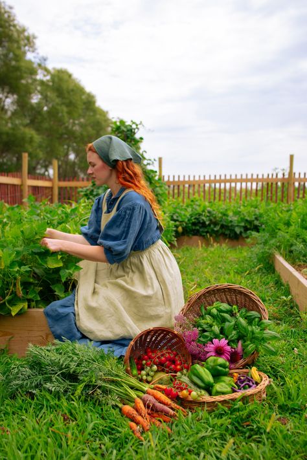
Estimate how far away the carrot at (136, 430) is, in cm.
180.1
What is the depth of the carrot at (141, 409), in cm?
192.1
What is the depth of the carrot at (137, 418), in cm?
188.4
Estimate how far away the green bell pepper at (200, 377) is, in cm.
210.0
